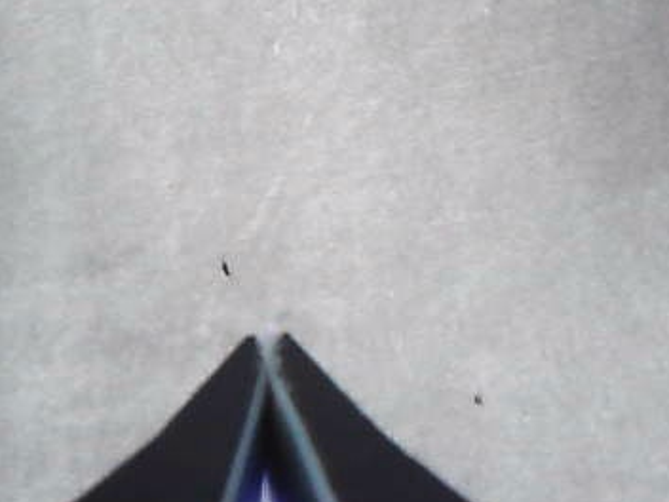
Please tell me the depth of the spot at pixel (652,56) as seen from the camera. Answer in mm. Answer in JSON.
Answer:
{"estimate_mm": 295}
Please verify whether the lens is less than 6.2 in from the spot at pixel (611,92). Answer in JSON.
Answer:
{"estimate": false}
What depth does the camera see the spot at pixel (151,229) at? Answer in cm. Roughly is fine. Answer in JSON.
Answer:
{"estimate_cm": 33}
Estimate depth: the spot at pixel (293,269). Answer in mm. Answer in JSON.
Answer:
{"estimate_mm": 318}
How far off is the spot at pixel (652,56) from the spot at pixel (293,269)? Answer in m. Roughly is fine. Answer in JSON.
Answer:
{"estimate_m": 0.14}
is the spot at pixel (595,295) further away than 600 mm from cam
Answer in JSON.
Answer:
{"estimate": false}
